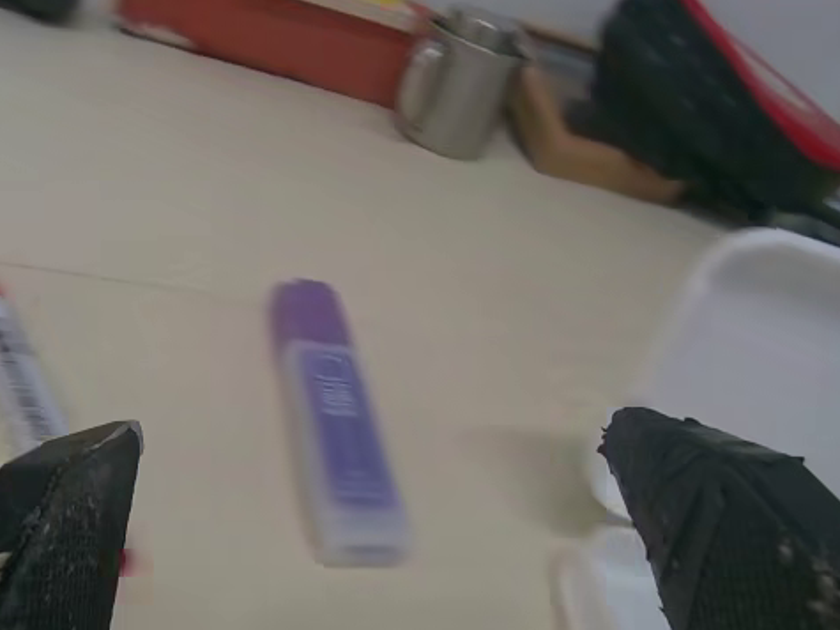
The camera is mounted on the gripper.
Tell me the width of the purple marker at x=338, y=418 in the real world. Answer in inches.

I'd estimate 1.0 in.

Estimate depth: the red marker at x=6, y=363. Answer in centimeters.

Around 20.3 cm.

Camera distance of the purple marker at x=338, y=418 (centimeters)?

That's 21.6 cm.

